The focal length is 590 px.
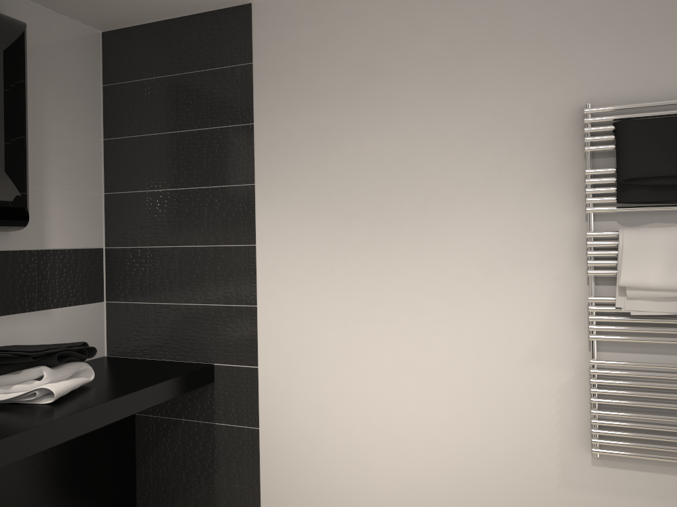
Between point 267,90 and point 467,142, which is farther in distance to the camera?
point 267,90

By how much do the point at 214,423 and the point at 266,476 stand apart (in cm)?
35

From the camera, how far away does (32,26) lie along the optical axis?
8.70 feet

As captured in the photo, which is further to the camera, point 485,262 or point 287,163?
point 287,163

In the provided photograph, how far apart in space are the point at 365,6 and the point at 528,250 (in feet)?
4.02

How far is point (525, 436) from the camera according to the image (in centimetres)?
224

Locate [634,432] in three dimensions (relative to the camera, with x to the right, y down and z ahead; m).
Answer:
(1.05, 0.70, 2.07)

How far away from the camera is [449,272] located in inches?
92.7

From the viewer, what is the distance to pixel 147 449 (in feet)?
9.56

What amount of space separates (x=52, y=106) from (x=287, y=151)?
114 cm

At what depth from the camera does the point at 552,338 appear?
221 cm

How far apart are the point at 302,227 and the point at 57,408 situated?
118cm

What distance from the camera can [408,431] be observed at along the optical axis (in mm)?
2418

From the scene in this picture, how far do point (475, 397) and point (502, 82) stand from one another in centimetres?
124

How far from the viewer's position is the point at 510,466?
226 centimetres

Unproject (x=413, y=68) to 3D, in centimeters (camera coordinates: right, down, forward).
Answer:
(31, -68, 241)

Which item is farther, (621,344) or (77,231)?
(77,231)

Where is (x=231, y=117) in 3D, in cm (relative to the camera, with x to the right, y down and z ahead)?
(-50, -54, 274)

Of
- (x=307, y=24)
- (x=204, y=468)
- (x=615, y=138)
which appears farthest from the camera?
(x=204, y=468)

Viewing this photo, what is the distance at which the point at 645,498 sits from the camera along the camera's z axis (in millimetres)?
2091

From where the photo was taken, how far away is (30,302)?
261 cm

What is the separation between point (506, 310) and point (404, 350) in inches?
17.6

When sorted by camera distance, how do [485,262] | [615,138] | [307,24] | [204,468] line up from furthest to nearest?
[204,468] → [307,24] → [485,262] → [615,138]
